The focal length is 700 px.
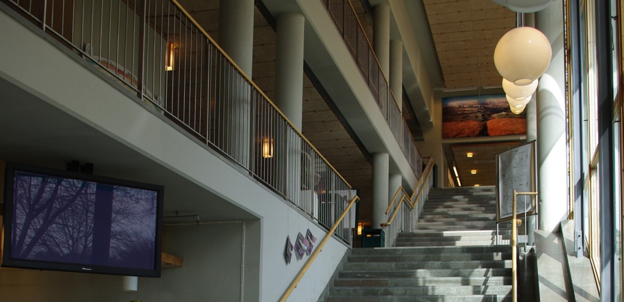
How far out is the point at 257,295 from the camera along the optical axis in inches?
287

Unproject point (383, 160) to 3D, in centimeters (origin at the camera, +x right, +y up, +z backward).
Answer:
(162, -21, -1588)

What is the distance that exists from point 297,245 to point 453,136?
655 inches

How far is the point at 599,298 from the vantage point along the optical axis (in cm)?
663

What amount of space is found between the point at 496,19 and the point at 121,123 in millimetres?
15385

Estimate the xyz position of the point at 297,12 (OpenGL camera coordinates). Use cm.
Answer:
(-20, 193, -969)

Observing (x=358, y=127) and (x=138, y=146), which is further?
(x=358, y=127)

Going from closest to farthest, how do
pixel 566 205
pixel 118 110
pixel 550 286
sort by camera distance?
pixel 118 110 < pixel 550 286 < pixel 566 205

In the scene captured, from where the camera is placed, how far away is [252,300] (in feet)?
23.9

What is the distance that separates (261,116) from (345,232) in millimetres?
3583

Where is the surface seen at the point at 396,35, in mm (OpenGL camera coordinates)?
(2139, 2926, -17703)

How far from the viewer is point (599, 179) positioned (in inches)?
233

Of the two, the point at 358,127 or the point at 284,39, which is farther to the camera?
the point at 358,127

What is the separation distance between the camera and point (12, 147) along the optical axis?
5246 millimetres

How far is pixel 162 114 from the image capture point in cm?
579

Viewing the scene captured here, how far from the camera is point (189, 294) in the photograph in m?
7.48

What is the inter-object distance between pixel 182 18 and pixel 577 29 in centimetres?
604

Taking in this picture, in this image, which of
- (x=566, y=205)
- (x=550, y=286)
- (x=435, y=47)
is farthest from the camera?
(x=435, y=47)

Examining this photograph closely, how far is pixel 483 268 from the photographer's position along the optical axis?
32.4 ft

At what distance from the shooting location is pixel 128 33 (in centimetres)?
1051

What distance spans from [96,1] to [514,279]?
20.3 feet

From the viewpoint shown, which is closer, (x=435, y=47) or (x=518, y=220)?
(x=518, y=220)

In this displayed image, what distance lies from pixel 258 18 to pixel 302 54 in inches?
51.6
